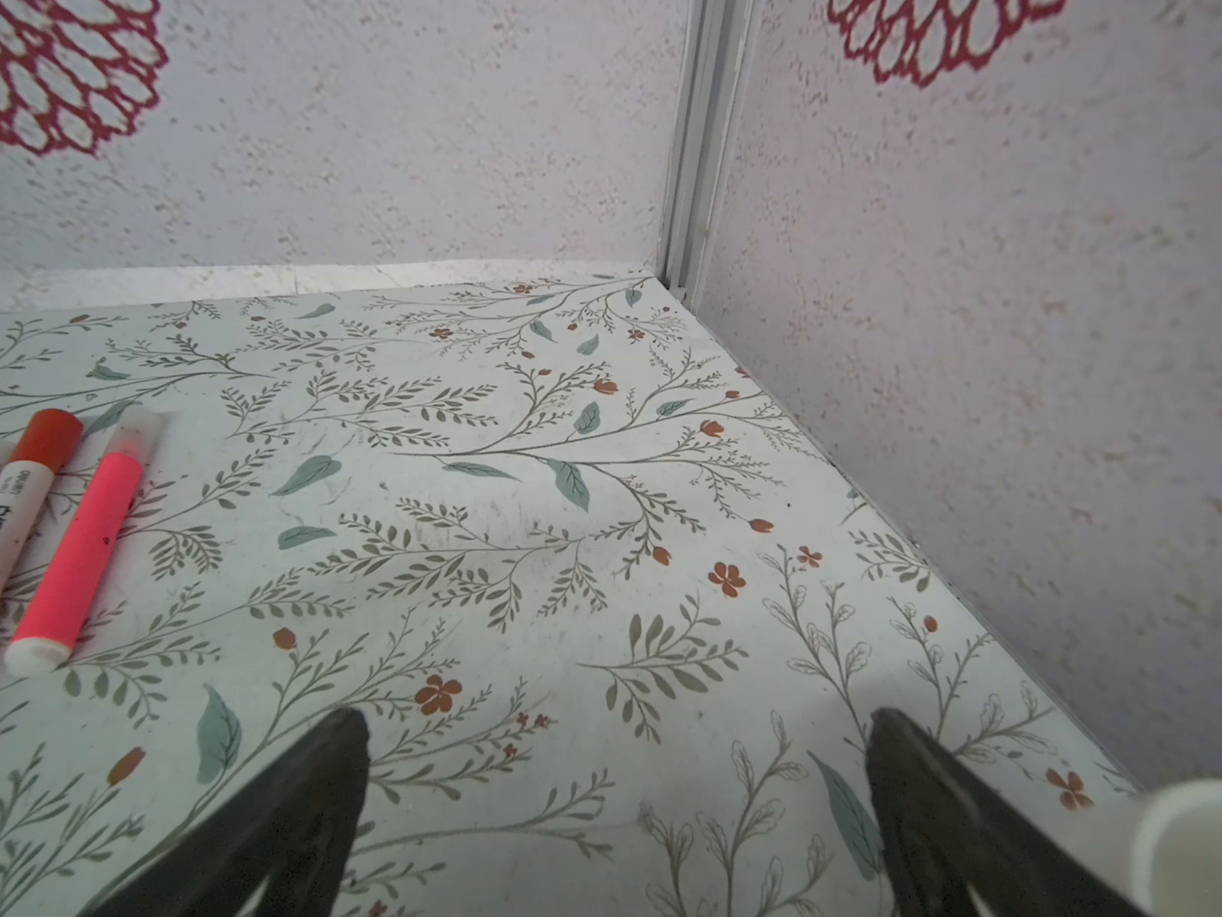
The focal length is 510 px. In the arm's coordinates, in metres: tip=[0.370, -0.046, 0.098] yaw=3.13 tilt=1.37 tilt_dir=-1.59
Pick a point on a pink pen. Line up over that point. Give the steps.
Pink pen: at (41, 644)
Going straight down, the gripper lands at: (597, 887)
Error right in the image: about -0.189 m
Error up in the image: about 0.054 m
Image right, in the arm's axes = (cos(yaw), sin(yaw)) = (cos(3.13), sin(3.13)) = (-1.000, 0.012)
Image up, in the arm's axes = (-sin(yaw), cos(yaw)) = (-0.012, -1.000)
Move = error right * image right + error up * image up = -0.189 * (-1.000, 0.012) + 0.054 * (-0.012, -1.000) = (0.188, -0.056) m
Goal = tip + move = (0.370, -0.046) + (0.188, -0.056) = (0.558, -0.102) m
Distance to move = sqrt(0.188^2 + (-0.056)^2) = 0.196 m
Lined up already (within 0.02 m)? 0.196 >= 0.02, so no
